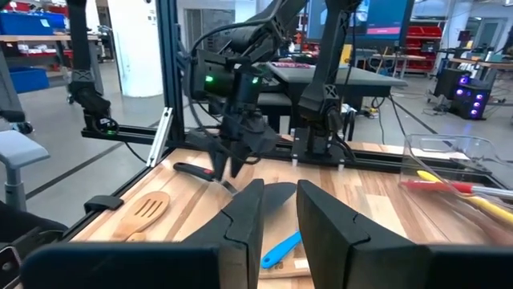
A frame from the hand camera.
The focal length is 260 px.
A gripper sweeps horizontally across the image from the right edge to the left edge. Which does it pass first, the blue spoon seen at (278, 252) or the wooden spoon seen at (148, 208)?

the blue spoon

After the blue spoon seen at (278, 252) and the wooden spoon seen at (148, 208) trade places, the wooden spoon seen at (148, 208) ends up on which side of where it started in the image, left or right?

right

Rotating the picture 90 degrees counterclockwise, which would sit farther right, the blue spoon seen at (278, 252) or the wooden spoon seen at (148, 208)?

the blue spoon

